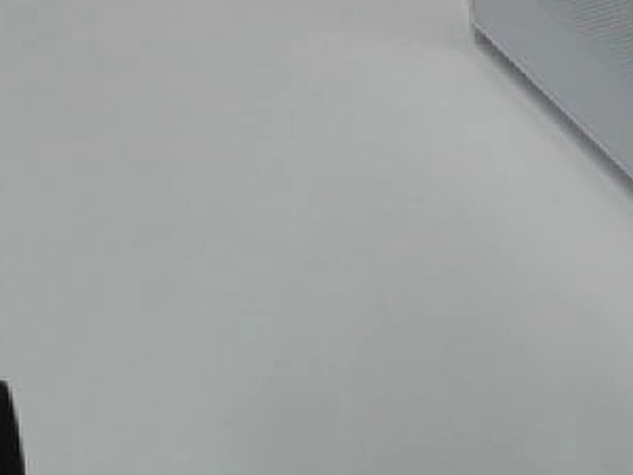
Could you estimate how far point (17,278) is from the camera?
~446 millimetres
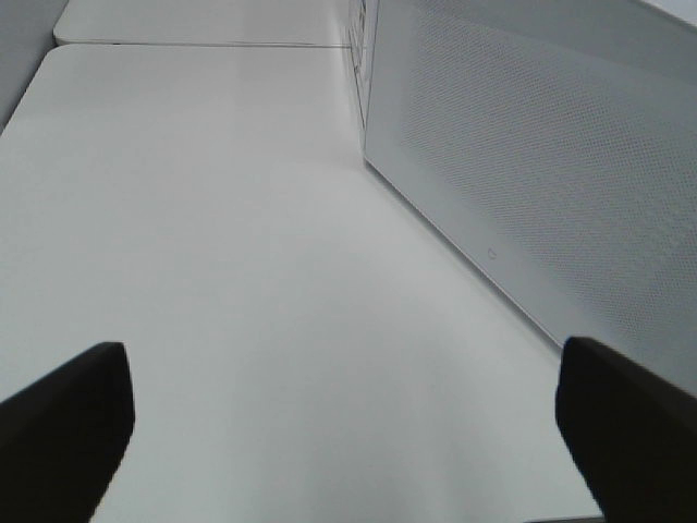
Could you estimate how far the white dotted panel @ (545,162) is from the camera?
~345 millimetres
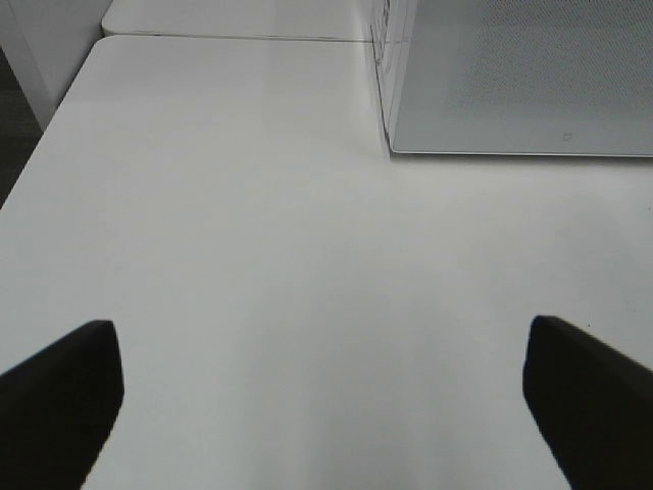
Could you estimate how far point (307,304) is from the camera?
~405 millimetres
